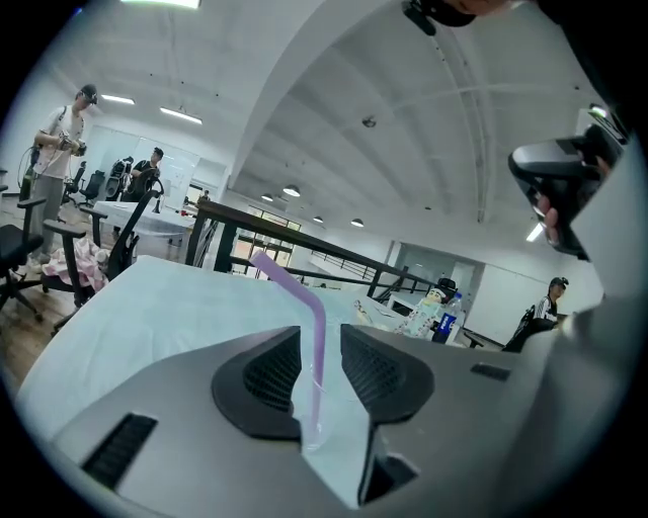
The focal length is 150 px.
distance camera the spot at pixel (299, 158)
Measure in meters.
4.397m
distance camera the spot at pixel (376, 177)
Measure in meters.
4.271m
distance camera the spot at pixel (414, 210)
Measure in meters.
5.139m
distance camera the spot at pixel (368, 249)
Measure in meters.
6.490m
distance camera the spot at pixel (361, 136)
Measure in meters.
2.792m
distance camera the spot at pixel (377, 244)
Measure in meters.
6.264m
